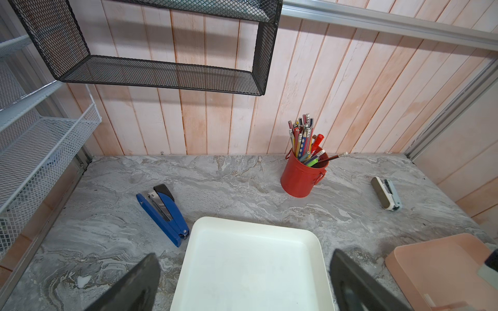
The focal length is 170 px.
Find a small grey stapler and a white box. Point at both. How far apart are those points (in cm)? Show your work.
Small grey stapler: pixel (387, 196), depth ≈ 48.9 cm
White box: pixel (193, 228), depth ≈ 35.0 cm
Difference in the image plane ≈ 50.3 cm
Depth difference = 48.9 − 35.0 = 13.9 cm
Total distance = √(difference in the image plane² + depth difference²) = √(50.3² + 13.9²) = 52.2 cm
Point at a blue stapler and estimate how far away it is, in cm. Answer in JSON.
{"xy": [164, 213], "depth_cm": 38.3}
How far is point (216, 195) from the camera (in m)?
0.454
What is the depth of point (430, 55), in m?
0.478
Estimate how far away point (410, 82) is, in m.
0.523
